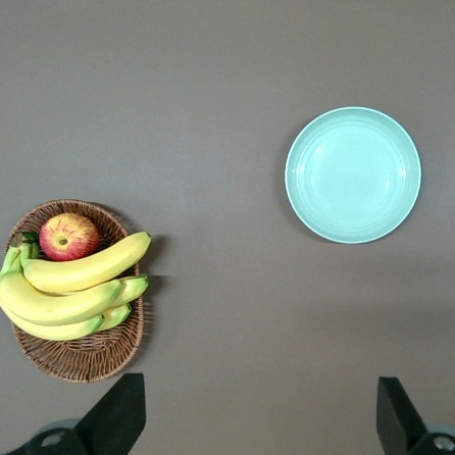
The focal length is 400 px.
On the screen, to get to the mint-green plate located at (352, 163), which vertical direction does the brown wicker basket located at (94, 357) need to take?
Answer: up
Given a 4in finger opening, is the mint-green plate located at (352, 163) too wide? (yes/no)
Answer: yes
Looking at the picture, would you say the mint-green plate located at (352, 163) is left or right of the brown wicker basket located at (94, 357)?
Answer: right
